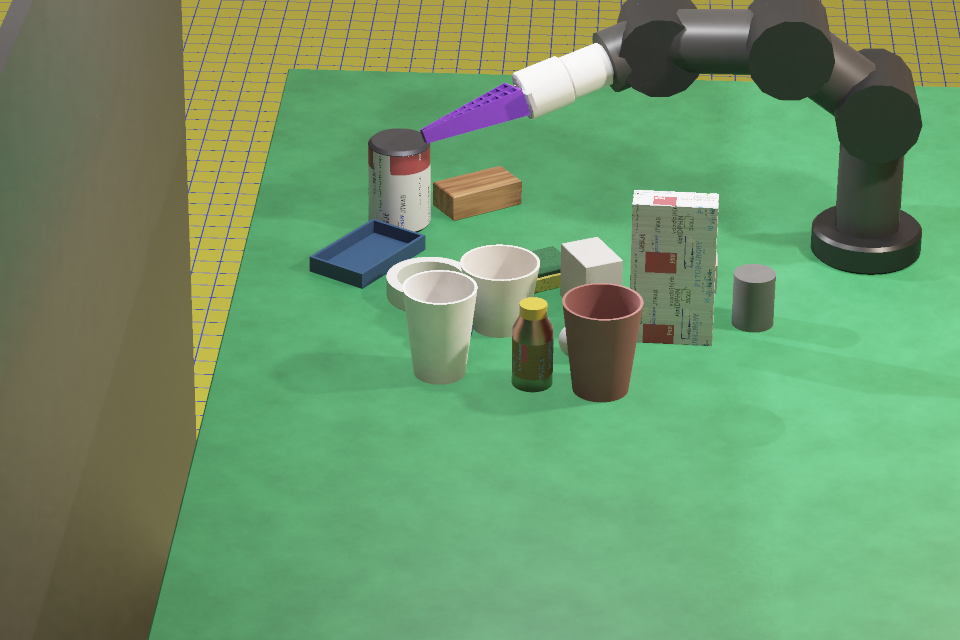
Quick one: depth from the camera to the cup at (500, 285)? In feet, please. 12.5
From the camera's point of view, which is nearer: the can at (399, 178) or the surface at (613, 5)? can at (399, 178)
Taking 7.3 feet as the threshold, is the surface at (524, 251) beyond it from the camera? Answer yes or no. yes
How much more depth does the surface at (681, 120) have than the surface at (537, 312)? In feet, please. 2.2
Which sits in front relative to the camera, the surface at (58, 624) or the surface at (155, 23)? surface at (58, 624)
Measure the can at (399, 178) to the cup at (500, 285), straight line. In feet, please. 1.0
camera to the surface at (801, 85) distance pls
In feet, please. 12.8
